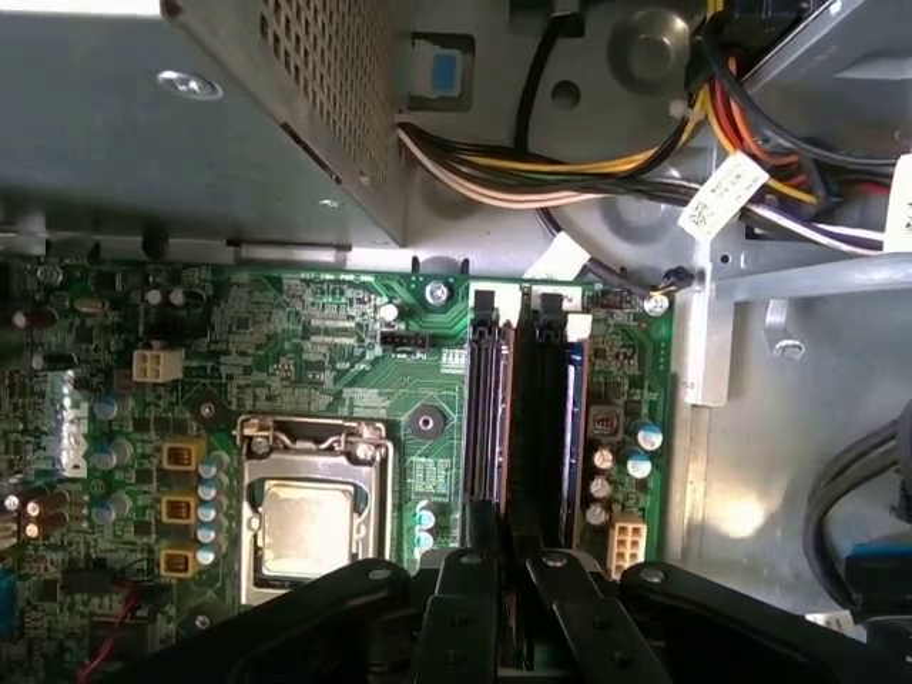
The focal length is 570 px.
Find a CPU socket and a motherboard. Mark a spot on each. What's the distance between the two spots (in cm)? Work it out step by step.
CPU socket: pixel (318, 473), depth ≈ 18.7 cm
Motherboard: pixel (225, 433), depth ≈ 19.1 cm
Offset in the image plane ≈ 3.5 cm
Depth offset = 19.1 - 18.7 = 0.4 cm
Distance = √(offset in the image plane² + depth offset²) = √(3.5² + 0.4²) = 3.5 cm
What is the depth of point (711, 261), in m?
0.19
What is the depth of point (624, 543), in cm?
18.0
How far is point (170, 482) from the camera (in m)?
0.19
